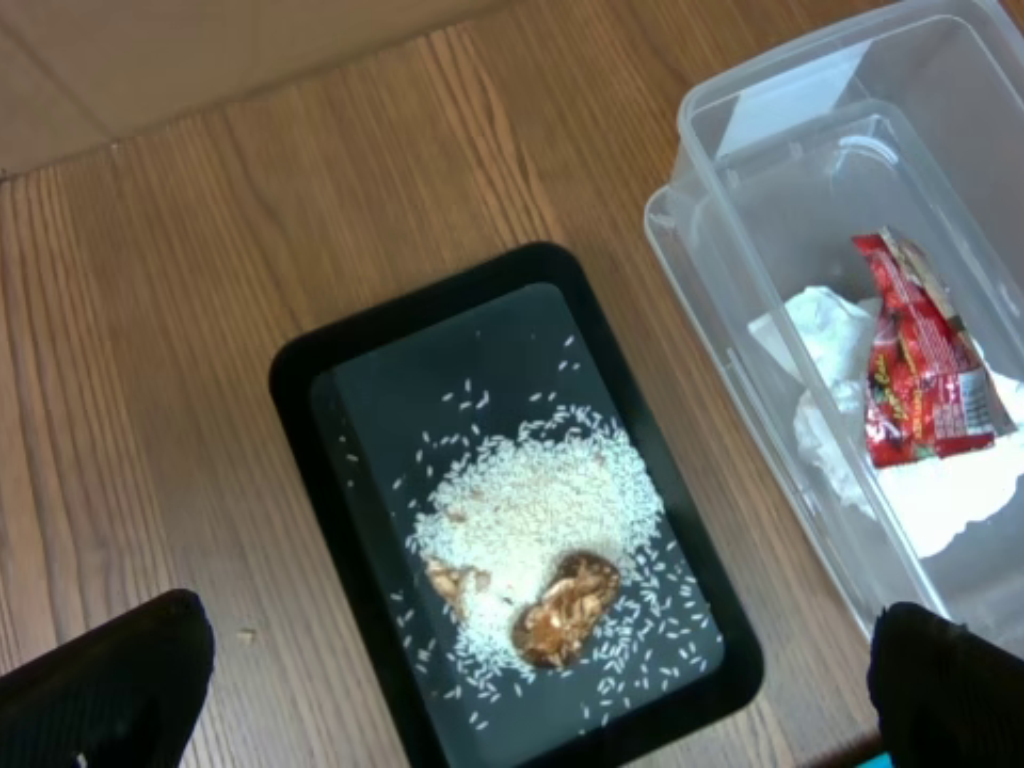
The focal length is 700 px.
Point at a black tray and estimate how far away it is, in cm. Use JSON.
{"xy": [372, 406], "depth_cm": 41.3}
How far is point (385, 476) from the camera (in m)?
0.405
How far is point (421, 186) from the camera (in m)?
0.443
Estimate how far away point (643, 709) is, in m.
0.383
